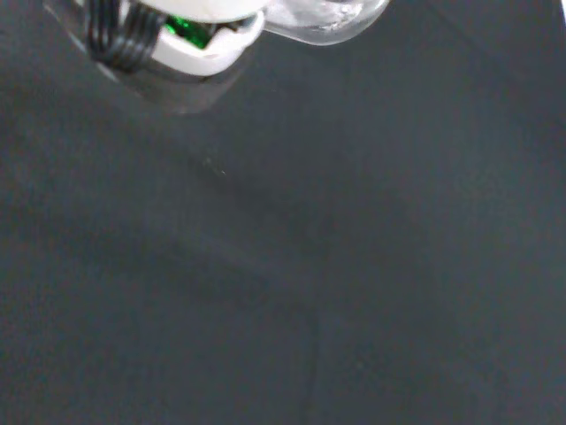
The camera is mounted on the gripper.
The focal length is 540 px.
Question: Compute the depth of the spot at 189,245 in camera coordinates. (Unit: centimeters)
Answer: The spot at 189,245 sits about 33.4 cm away.

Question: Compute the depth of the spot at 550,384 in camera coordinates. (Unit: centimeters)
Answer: The spot at 550,384 sits about 54.4 cm away.

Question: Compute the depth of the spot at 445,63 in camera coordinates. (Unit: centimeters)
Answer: The spot at 445,63 sits about 62.2 cm away.

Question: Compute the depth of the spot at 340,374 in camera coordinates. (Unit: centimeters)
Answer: The spot at 340,374 sits about 37.8 cm away.

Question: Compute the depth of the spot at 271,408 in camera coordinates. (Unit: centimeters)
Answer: The spot at 271,408 sits about 33.4 cm away.

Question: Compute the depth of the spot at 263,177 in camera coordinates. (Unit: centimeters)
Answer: The spot at 263,177 sits about 39.0 cm away.

